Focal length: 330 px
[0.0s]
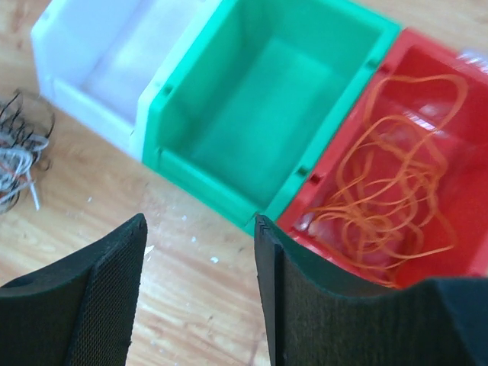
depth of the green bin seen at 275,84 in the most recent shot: 312 mm.
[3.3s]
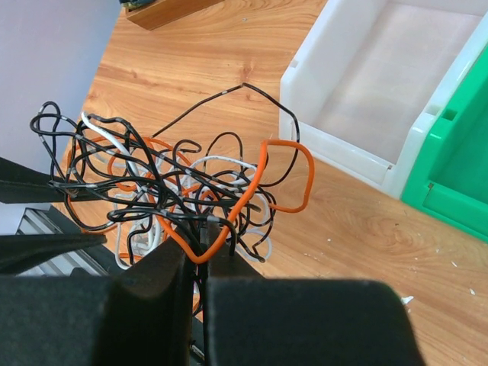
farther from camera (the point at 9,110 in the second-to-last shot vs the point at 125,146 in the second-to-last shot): The point at 9,110 in the second-to-last shot.
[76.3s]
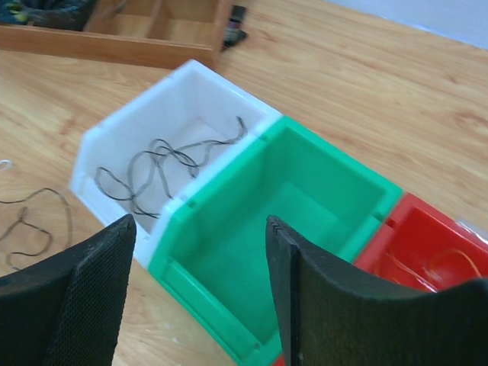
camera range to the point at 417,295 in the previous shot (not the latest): 272 mm.
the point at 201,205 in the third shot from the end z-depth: 301 mm.
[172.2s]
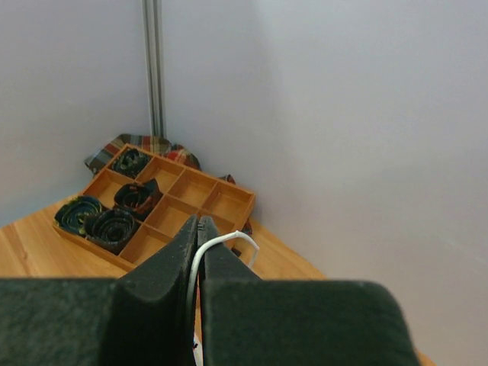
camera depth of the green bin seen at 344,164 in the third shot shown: 283 mm.
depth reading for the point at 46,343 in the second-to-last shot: 67 mm.
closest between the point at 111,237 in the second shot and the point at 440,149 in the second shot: The point at 440,149 in the second shot.
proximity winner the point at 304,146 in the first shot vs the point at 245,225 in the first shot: The point at 245,225 in the first shot.
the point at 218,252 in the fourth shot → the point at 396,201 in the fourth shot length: 472 mm.
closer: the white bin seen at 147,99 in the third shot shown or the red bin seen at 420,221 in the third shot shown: The red bin.
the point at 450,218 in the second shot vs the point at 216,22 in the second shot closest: The point at 450,218 in the second shot.
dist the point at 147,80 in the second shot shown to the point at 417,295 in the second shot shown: 438 mm.
